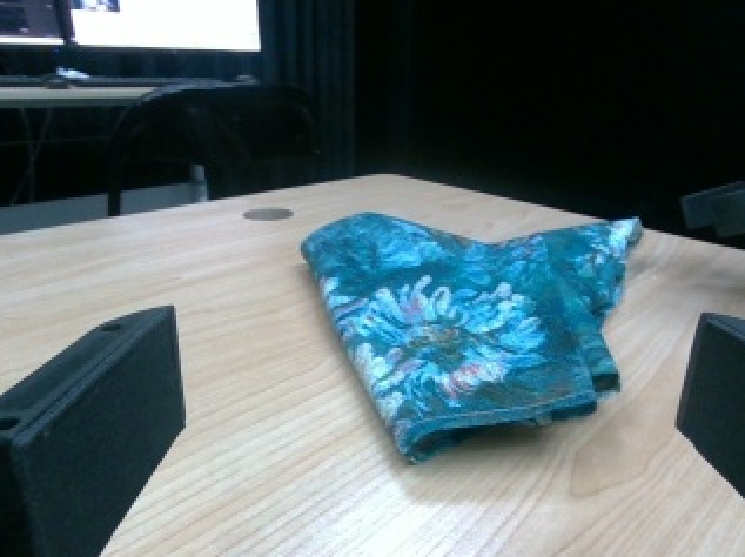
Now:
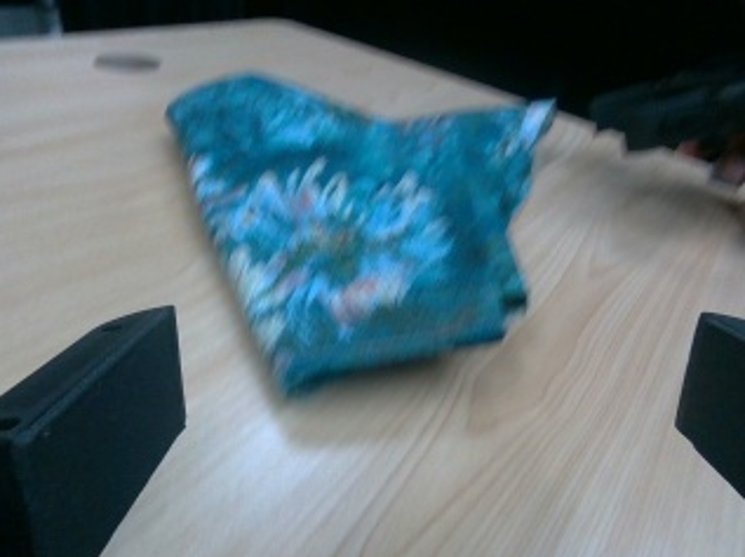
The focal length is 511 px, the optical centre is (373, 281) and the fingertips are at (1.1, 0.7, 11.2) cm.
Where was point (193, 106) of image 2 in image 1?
[323, 240]
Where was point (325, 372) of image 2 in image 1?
[438, 432]
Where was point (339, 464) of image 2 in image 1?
[451, 517]
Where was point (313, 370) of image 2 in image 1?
[428, 431]
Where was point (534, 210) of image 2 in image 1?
[629, 311]
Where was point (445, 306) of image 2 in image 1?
[541, 383]
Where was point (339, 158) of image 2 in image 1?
[444, 272]
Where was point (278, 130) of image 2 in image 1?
[392, 253]
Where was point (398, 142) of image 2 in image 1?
[494, 258]
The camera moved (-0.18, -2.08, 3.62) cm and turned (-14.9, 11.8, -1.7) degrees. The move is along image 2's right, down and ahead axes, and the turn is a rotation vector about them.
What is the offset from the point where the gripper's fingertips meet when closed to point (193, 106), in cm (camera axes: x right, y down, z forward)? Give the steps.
Same point in image 1: (323, 240)
Lens distortion: small, but the shift is too small to rely on once the turn is undone
Depth ≈ 27.4 cm
Right of the camera = (x − centre x) × depth ÷ focal length = (193 − 373) × 27.4 ÷ 511 = -9.7 cm
Down from the camera = (y − centre y) × depth ÷ focal length = (106 − 281) × 27.4 ÷ 511 = -9.4 cm
Offset = (right, down, depth) − fingertips = (-9.7, -9.4, 27.4) − (1.1, 0.7, 11.2) = (-10.8, -10.1, 16.2) cm
If I closed now, would that point be between the fingertips? no
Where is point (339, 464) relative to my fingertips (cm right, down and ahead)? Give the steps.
Same point in image 1: (451, 517)
Lens distortion: small
With the camera's turn undone = (451, 517) rotated by (14.9, -11.8, 1.7) degrees = (338, 369)
Shift in y = 369 − 464 = -95 px
Pixels from centre = 369 − 281 = 88 px
Depth = (focal length × move down − pixels from centre × move ahead) ÷ shift = (511 × (-2.08) − 88 × 3.62) ÷ (-95) = (-1062.88 − 318.56) ÷ (-95) = -1381.44 ÷ (-95) = 14.5 cm
Right of the camera = (x − centre x) × depth ÷ focal length = (339 − 373) × 14.5 ÷ 511 = -1.0 cm
Down from the camera = (y − centre y) × depth ÷ focal length = (464 − 281) × 14.5 ÷ 511 = 5.2 cm
Offset = (right, down, depth) − fingertips = (-1.0, 5.2, 14.5) − (1.1, 0.7, 11.2) = (-2.1, 4.5, 3.3) cm
If I closed now, would that point be between the fingertips? no
